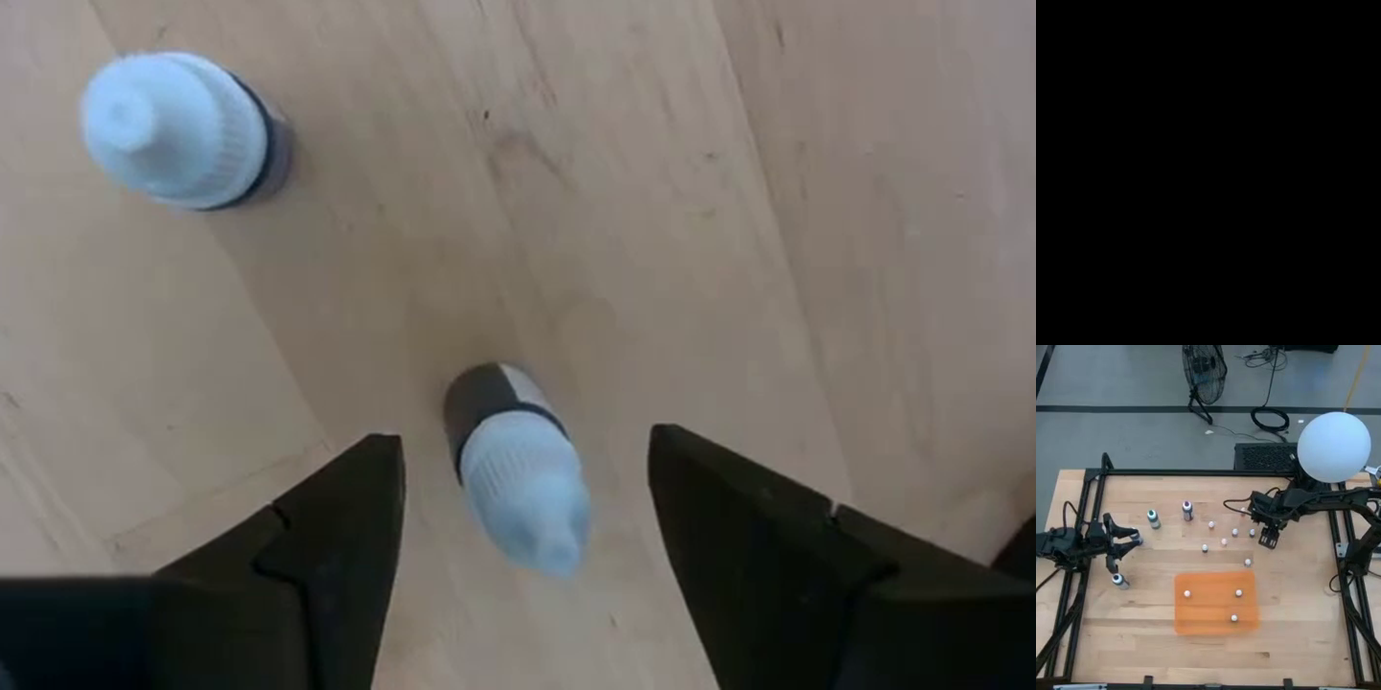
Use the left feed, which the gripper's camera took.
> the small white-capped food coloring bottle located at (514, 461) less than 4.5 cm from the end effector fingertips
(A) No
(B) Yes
(B)
